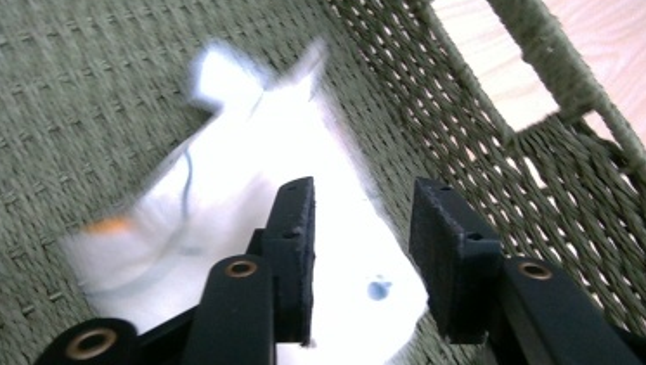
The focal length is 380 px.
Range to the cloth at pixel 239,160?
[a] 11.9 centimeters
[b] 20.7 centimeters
[b]
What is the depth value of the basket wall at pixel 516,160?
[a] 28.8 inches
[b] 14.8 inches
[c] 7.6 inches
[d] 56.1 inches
[c]
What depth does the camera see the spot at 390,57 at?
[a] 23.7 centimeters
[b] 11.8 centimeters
[a]
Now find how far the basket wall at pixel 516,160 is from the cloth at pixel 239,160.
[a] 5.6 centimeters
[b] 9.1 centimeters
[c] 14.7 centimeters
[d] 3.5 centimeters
[c]
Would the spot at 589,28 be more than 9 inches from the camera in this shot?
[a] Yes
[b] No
[a]
